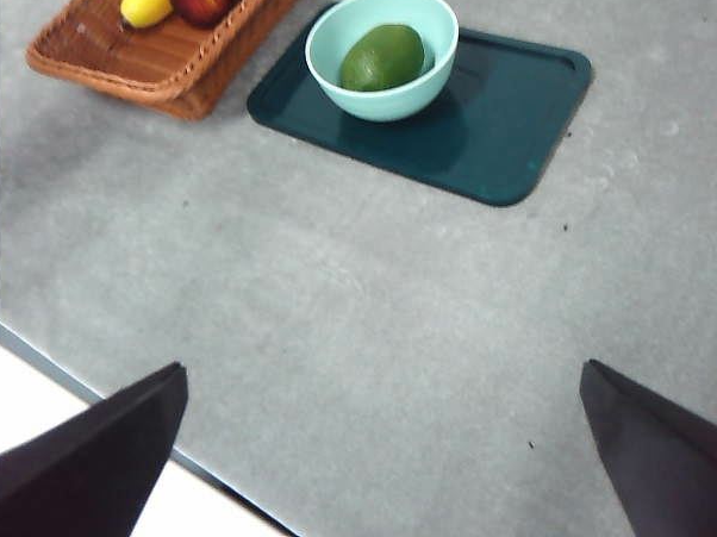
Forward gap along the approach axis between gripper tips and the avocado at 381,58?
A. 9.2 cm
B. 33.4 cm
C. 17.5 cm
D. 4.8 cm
B
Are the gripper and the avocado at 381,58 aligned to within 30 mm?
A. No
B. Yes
A
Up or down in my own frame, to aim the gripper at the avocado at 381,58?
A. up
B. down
A
